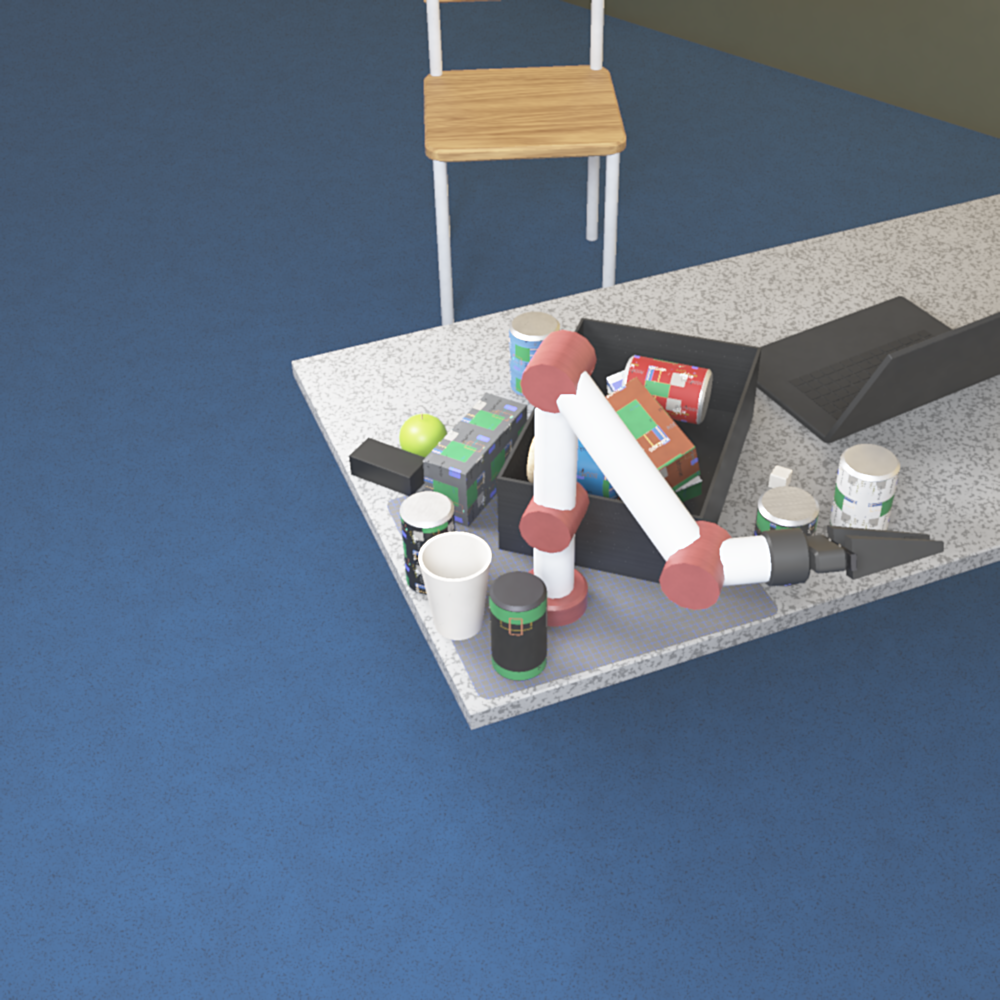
Now find how far the laptop @ [855, 350] is from the point at [621, 515].
[1] 1.35 metres
[2] 0.62 metres
[3] 2.94 metres
[4] 6.42 metres
2
Find the depth of the can @ [673, 386].
[1] 2.73 metres
[2] 1.85 metres
[3] 0.85 metres
[4] 1.25 metres
2
Tell me the distance from the viewpoint to the point at [641, 18].
[1] 12.95 metres
[2] 9.23 metres
[3] 6.58 metres
[4] 4.69 metres
4
distance from the can @ [673, 386] to the box @ [656, 433]?
[1] 0.11 metres
[2] 0.16 metres
1
What's the z-distance of the box @ [656, 433] from the camera?
[1] 1.76 metres
[2] 0.86 metres
[3] 0.42 metres
1
Estimate the camera's range to the laptop @ [855, 350].
[1] 1.49 metres
[2] 0.73 metres
[3] 2.14 metres
[4] 1.04 metres
3
Determine the distance from the point at [216, 658] to the point at [837, 282].
[1] 1.26 metres
[2] 2.50 metres
1
